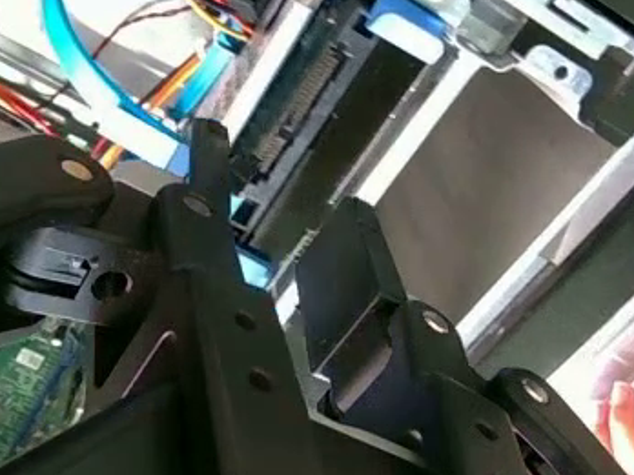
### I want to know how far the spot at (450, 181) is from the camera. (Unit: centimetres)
28.7 cm

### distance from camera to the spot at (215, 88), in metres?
0.236 m

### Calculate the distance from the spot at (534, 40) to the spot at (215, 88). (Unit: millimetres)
106 mm

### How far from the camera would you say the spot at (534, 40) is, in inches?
6.6 in

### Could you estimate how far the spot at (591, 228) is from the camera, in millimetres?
181 mm

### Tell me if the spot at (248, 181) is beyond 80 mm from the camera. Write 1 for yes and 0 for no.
1

